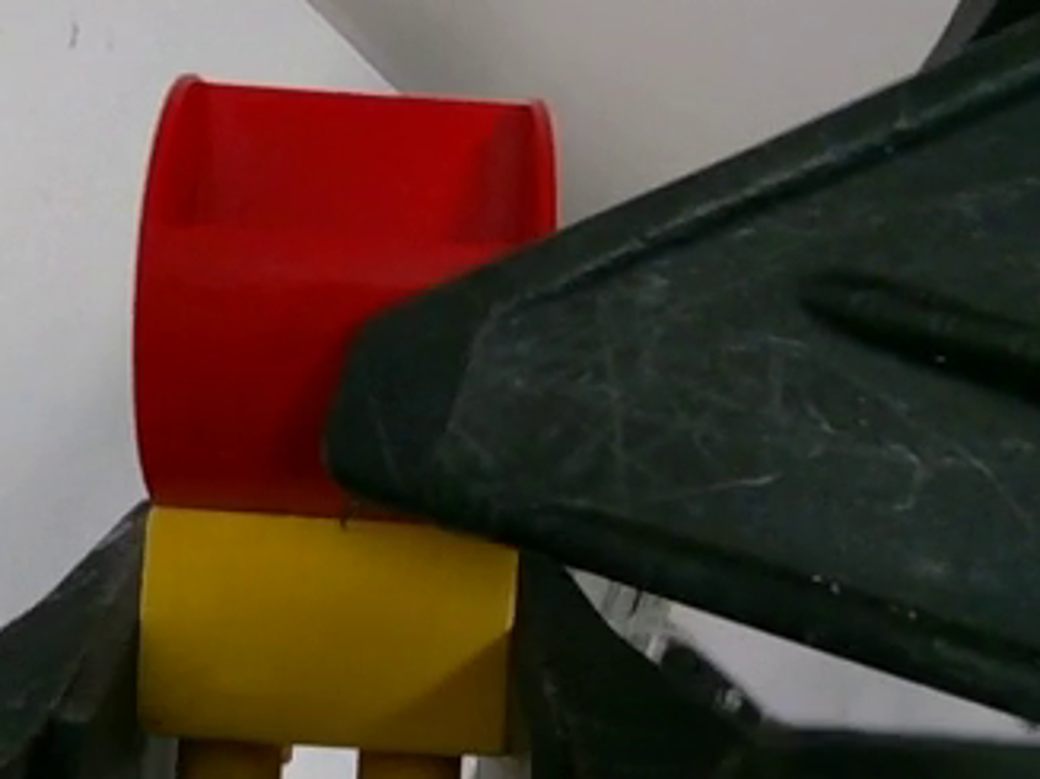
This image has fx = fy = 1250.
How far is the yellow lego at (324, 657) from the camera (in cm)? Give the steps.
True size: about 2.0 cm
Edges: (319, 743), (334, 518)
Size in the image = sqrt((334 - 319)^2 + (743 - 518)^2) = 225 px
Depth = focal length * true size / size in the image = 1250 * 2.0 / 225 = 11.1 cm
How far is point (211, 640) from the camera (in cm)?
11.0
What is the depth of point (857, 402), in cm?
8.7
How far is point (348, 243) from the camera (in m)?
0.101
